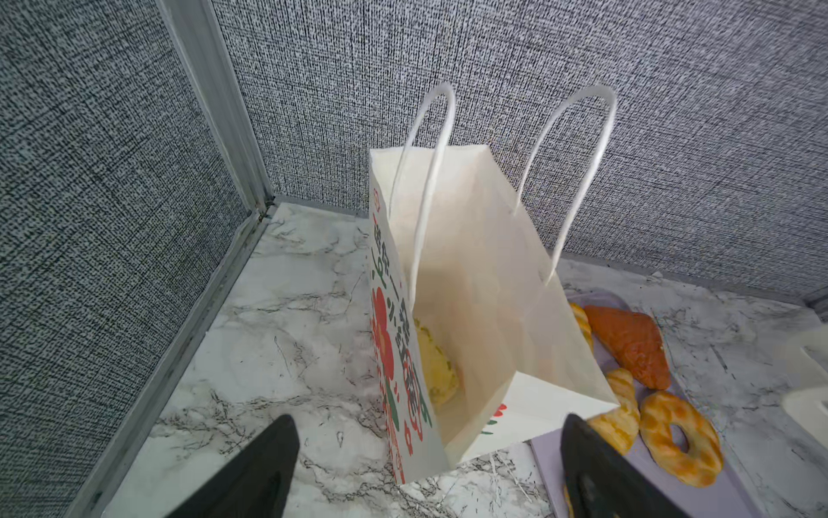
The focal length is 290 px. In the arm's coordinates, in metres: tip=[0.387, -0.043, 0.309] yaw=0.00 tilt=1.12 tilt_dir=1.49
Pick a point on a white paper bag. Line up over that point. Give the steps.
White paper bag: at (515, 383)
Going straight down, the gripper lands at: (382, 481)
Gap right in the picture: about 0.055 m
Gap up in the picture: about 0.028 m
Picture right, in the arm's axes = (cos(yaw), sin(yaw)) = (cos(0.00), sin(0.00)) = (1.000, 0.000)
Picture up, in the arm's axes = (-sin(yaw), cos(yaw)) = (0.000, 1.000)
Move = gap right * picture right + gap up * picture up = 0.055 * (1.000, 0.000) + 0.028 * (0.000, 1.000) = (0.055, 0.028) m
Goal = tip + move = (0.387, -0.043) + (0.055, 0.028) = (0.442, -0.015) m
Length of the move = sqrt(0.055^2 + 0.028^2) = 0.062 m
Lined up before moving (within 0.02 m)? 0.062 >= 0.02, so no
